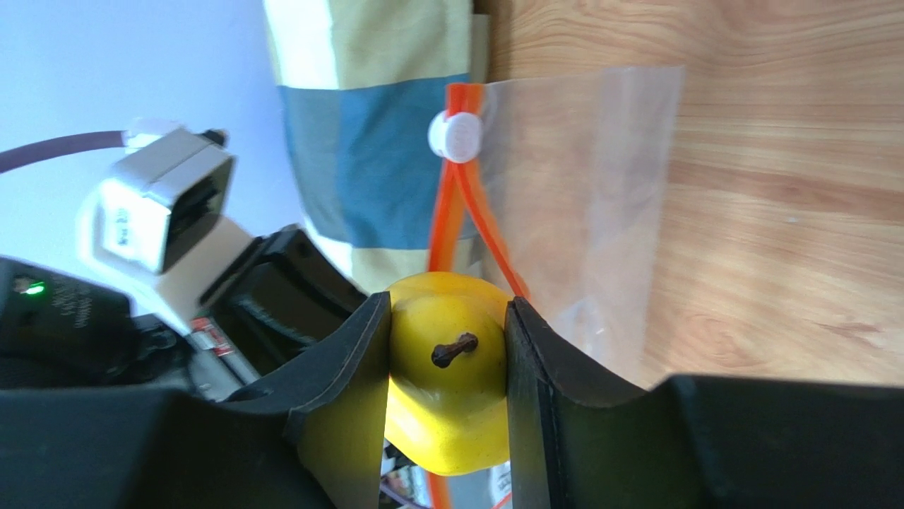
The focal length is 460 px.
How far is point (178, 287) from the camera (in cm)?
17.9
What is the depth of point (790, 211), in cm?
23.3
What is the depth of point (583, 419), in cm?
5.3
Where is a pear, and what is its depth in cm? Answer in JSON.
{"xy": [445, 355], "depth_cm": 12.3}
